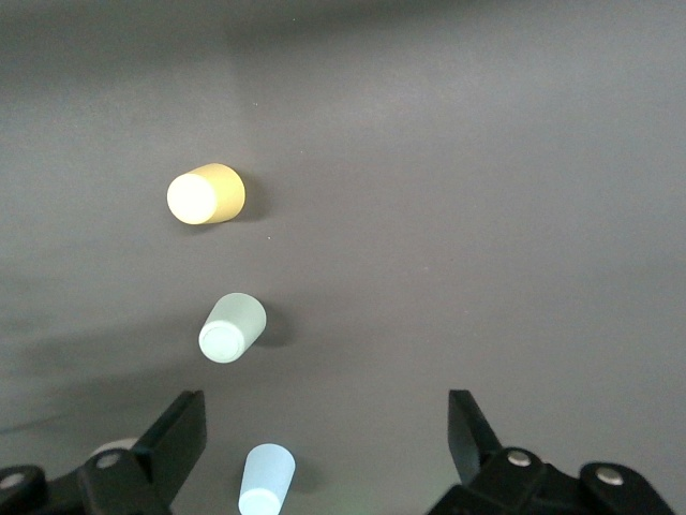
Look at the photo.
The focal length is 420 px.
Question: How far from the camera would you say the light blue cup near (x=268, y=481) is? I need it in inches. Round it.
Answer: 22 in

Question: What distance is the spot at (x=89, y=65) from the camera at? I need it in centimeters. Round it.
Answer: 51 cm

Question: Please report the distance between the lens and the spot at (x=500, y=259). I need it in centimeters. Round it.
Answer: 57 cm

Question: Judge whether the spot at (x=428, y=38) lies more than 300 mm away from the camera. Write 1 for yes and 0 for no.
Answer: 1

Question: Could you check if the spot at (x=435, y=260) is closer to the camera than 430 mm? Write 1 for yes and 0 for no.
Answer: 0

